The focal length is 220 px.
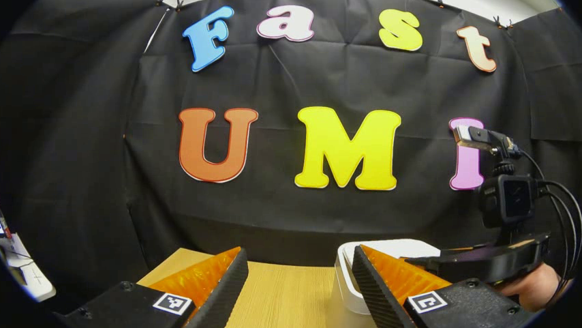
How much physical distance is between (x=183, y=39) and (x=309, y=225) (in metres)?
0.914

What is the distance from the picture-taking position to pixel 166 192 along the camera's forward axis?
674mm

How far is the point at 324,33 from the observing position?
62.8cm

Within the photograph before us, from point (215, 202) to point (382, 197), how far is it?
544mm

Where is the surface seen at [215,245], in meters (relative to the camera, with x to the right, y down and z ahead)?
(-0.268, 0.323, 0.687)

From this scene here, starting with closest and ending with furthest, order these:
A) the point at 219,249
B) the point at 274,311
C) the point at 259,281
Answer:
the point at 274,311 < the point at 259,281 < the point at 219,249

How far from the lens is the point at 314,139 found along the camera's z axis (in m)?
0.648

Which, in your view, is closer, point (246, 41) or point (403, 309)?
point (403, 309)

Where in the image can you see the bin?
(350,312)

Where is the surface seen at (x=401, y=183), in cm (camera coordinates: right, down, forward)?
(35.9, 7.5, 64.2)

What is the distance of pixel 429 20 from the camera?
57.5 cm

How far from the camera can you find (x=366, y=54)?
62.2 centimetres

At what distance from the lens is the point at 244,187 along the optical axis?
0.667 metres

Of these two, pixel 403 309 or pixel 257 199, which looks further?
pixel 257 199

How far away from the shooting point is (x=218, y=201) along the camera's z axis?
67.2cm

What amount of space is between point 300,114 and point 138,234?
31.74 inches

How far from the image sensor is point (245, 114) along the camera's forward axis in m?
0.659

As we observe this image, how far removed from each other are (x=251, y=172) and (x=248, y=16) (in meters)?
0.667

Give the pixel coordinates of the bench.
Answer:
(285, 326)
